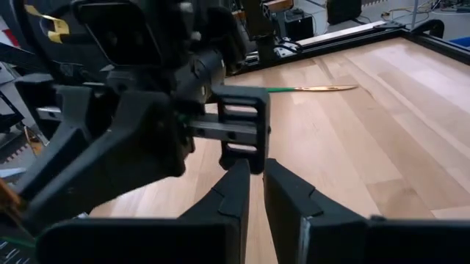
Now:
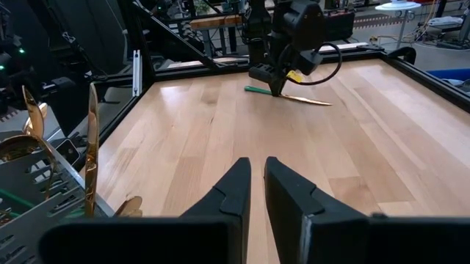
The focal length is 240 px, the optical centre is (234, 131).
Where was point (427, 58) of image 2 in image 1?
[448, 26]
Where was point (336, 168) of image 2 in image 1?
[373, 171]
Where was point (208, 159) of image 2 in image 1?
hidden
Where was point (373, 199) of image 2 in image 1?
[424, 206]
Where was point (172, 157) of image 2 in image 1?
[191, 174]
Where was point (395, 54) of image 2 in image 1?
[420, 30]
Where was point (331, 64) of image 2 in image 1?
[347, 50]
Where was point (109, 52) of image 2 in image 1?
hidden
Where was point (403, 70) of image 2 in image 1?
[432, 46]
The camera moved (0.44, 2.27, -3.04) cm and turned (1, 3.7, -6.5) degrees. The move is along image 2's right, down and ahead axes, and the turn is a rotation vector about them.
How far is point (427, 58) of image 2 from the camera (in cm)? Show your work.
In image 1: (448, 26)
Lens distortion: small
Corrected for the turn = (448, 26) rotated by (-1, -3.7, 6.5) degrees = (430, 59)
Disparity in x = 430 - 427 = 3 px, too small to triangulate
Depth by eye: about 277.8 cm
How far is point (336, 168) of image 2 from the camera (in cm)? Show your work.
In image 1: (373, 171)
Lens distortion: small
Corrected for the turn = (373, 171) rotated by (-1, -3.7, 6.5) degrees = (348, 188)
Disparity in y = 188 - 168 = 20 px
Pixels from centre = 188 - 131 = 57 px
Depth = (focal length * move down - pixels from centre * move ahead) / disparity = (240 * 2.27 - 57 * (-3.04)) / 20 = (544.8 - (-173.28)) / 20 = 718.08 / 20 = 35.9 cm
